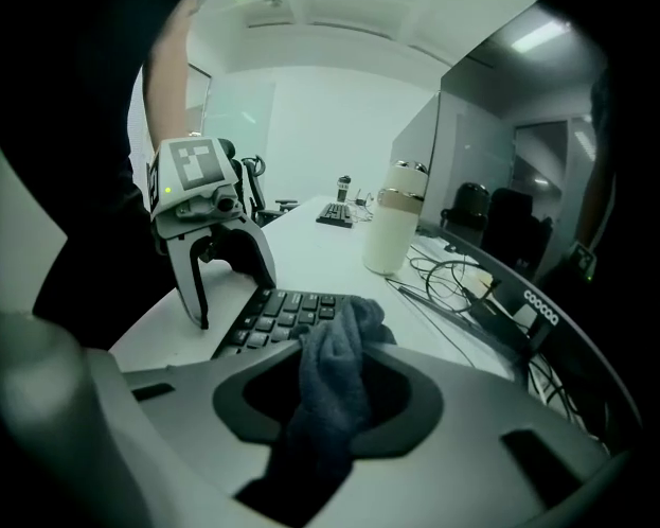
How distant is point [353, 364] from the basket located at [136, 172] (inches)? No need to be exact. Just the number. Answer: Basket not visible
Locate a keyboard and estimate the distance from the camera (inches). Answer: [278, 310], 6 in
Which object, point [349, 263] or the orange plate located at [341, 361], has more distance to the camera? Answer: Can't see any orange plate
Is point [342, 164] at less than 30 in from the camera? Answer: No
Which of these is closer to the viewer: the dark grey cloth or point [314, 158]? Answer: dark grey cloth
Looking at this photo, would you say point [432, 170] is nearer to the camera than point [283, 355]? Answer: No
